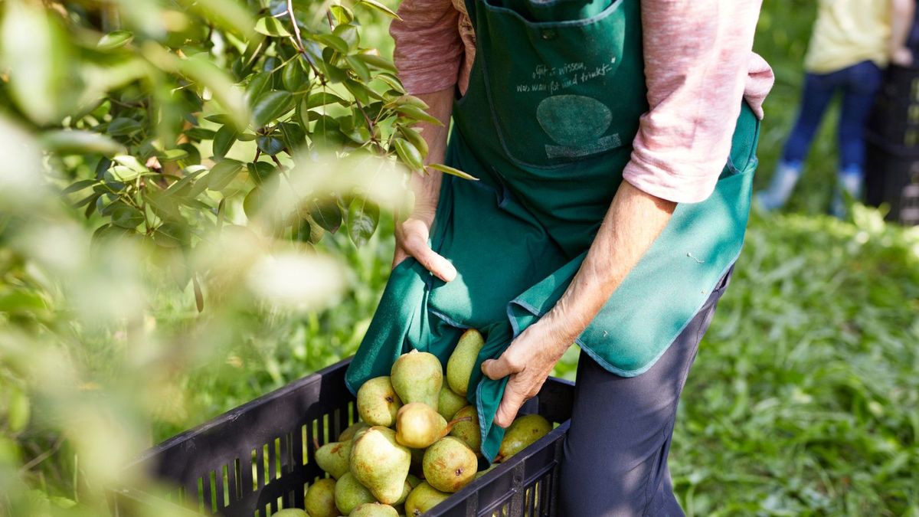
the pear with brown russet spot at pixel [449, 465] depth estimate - 1.8 metres.
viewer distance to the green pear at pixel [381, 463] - 1.8 metres.
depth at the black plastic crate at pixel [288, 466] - 1.9 metres.
